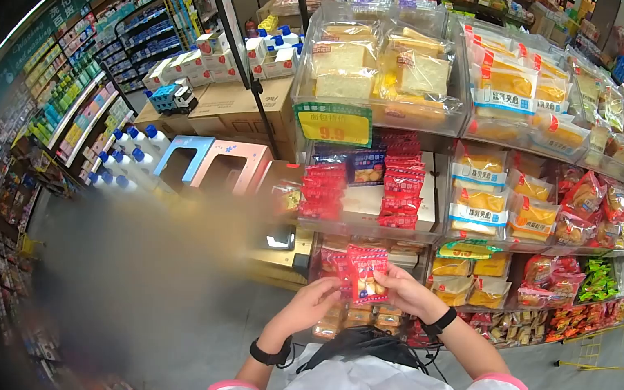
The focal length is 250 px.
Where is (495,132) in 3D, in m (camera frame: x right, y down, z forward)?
(0.317, -0.113, 0.344)

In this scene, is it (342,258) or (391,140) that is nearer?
(342,258)

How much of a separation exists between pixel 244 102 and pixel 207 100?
14.8 cm

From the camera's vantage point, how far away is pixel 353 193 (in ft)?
1.802

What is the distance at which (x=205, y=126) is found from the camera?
0.724 meters

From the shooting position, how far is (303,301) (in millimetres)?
398

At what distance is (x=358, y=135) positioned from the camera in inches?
17.58

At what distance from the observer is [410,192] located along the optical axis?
0.483 meters

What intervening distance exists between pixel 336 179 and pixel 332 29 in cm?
31.8

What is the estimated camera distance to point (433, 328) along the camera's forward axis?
0.372 meters

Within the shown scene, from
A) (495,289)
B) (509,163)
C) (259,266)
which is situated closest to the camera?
(509,163)

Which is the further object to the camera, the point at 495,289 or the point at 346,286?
the point at 495,289

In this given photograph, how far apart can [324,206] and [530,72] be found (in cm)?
48.1

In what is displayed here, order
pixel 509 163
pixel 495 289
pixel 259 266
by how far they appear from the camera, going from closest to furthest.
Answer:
pixel 509 163, pixel 495 289, pixel 259 266

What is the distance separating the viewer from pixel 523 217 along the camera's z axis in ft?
1.288

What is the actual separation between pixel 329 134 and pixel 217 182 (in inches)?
19.92

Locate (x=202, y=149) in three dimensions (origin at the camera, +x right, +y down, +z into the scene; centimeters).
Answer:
(-34.2, -14.0, 72.1)

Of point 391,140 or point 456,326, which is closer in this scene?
point 456,326

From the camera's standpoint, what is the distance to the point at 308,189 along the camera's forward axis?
1.651ft

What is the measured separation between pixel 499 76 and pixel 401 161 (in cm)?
27.1

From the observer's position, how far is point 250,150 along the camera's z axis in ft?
2.234

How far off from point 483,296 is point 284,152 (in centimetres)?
73.5

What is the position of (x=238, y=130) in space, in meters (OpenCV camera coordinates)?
(-0.229, -0.198, 0.740)
